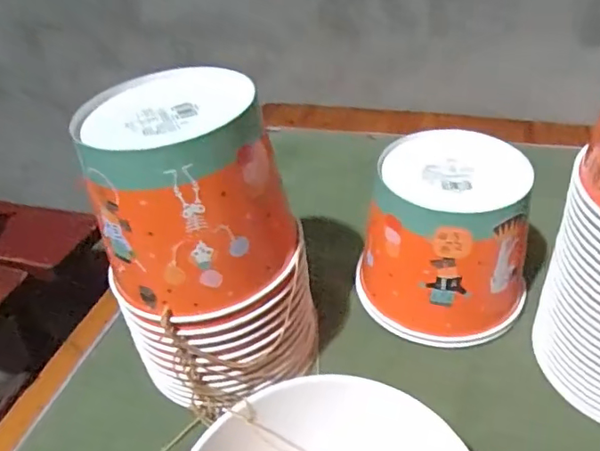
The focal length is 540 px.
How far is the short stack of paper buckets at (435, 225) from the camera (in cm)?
51.3
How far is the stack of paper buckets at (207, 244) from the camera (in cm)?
43.7
